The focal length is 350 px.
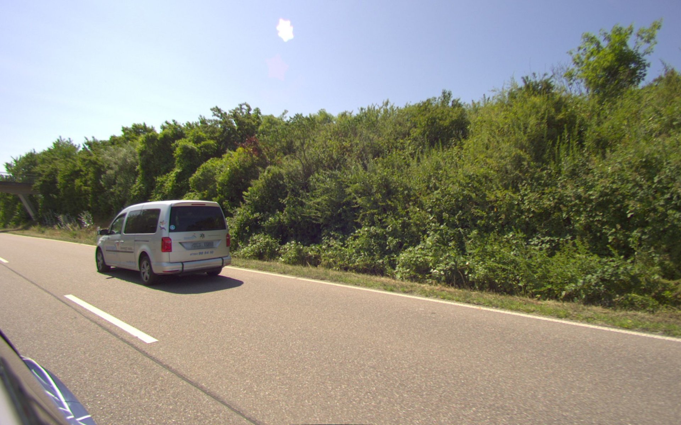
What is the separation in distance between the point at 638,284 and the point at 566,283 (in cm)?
112

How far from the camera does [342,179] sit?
1240 cm

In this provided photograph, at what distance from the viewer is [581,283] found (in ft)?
21.7

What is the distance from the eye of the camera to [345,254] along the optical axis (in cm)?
1081

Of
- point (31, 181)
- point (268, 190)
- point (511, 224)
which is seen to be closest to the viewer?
point (511, 224)

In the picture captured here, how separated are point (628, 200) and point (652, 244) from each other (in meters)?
1.00

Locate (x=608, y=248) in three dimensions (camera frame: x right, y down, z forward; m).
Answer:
(5.80, 0.77, 7.49)

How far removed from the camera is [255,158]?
16646mm

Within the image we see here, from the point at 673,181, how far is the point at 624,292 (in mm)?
2339

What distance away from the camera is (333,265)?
1060cm

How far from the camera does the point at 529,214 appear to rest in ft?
28.2

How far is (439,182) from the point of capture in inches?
418

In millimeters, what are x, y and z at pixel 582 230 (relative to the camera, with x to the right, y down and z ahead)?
(5398, 401, 7730)

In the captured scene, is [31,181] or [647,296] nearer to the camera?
[647,296]

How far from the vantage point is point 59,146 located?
5370 centimetres

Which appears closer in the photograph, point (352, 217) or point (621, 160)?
point (621, 160)

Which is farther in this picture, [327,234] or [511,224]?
[327,234]

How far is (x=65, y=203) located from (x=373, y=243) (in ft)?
124

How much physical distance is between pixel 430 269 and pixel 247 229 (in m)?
4.95

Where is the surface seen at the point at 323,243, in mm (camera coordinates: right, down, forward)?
(-398, 1029, 11743)

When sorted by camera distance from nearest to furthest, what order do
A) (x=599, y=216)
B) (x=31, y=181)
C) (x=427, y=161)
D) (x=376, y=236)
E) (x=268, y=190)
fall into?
(x=599, y=216) < (x=376, y=236) < (x=427, y=161) < (x=268, y=190) < (x=31, y=181)

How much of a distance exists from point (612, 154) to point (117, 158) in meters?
29.8

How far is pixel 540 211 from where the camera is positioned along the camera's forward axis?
27.2ft
